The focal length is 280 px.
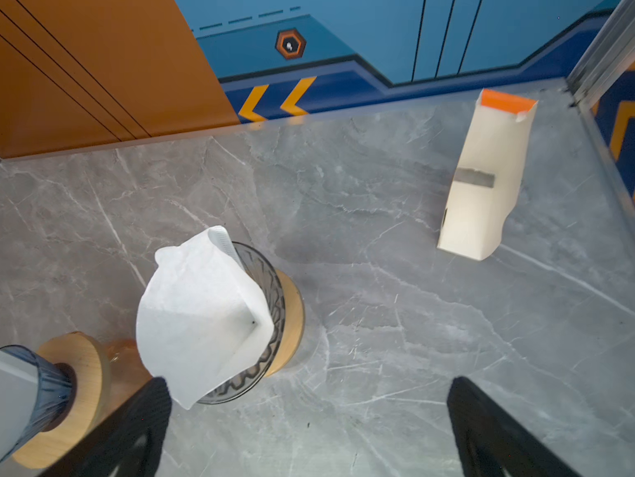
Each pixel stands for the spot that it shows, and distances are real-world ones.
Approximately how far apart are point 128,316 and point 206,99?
0.37 metres

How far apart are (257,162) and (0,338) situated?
1.645 feet

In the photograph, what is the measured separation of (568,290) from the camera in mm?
339

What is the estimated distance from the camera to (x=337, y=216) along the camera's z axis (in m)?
0.42

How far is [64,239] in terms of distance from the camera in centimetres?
49.7

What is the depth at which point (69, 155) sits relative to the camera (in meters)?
0.57

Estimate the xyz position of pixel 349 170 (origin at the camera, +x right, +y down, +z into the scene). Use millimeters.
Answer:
(50, -102, 445)

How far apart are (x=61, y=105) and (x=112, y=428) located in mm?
667

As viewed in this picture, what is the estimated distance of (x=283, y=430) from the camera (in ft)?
1.11

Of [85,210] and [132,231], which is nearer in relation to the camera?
[132,231]

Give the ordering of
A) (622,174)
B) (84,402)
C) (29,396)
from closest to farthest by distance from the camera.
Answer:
(29,396) → (84,402) → (622,174)

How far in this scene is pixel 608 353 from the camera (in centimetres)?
31.4

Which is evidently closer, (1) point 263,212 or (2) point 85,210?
(1) point 263,212

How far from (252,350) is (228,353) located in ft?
0.07

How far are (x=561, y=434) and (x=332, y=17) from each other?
21.08 inches

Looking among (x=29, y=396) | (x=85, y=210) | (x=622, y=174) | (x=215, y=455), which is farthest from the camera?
(x=85, y=210)

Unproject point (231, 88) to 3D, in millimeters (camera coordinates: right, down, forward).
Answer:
(-149, -244, 474)

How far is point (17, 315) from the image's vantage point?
0.46 meters

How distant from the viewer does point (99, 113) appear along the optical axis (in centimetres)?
52.0

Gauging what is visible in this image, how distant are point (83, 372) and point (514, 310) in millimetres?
496

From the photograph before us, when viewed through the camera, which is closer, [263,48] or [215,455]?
[215,455]

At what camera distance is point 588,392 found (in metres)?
0.30

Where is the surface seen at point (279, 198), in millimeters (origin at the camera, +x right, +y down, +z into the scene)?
(-62, -62, 451)
